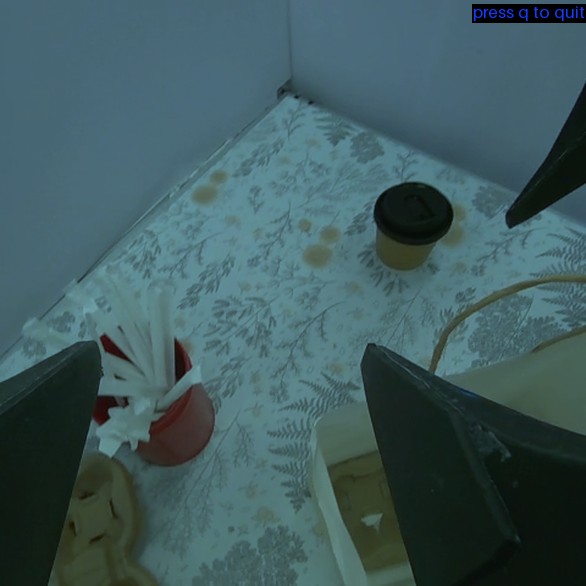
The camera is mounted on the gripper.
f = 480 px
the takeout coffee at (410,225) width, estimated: 8 centimetres.
